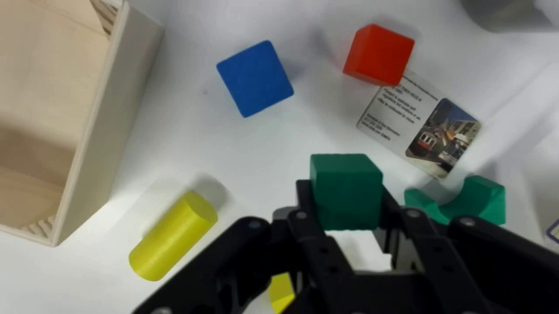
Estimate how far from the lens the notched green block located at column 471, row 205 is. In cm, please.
23.3 cm
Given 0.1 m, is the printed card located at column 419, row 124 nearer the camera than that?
no
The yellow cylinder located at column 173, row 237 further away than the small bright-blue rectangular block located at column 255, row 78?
yes
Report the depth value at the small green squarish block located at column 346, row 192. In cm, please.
14.2 cm
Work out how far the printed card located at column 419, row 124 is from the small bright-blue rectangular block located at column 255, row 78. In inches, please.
5.4 in
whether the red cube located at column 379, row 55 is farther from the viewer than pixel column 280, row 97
yes
